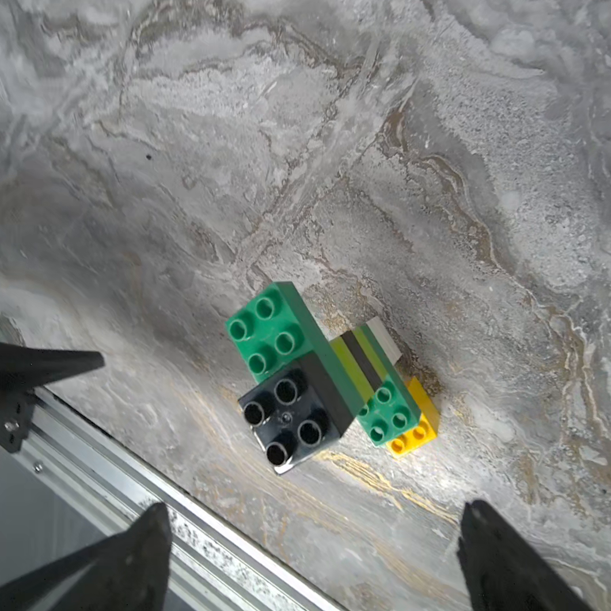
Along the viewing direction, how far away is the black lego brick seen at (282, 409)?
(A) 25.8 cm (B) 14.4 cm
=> B
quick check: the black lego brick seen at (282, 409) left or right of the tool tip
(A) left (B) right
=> A
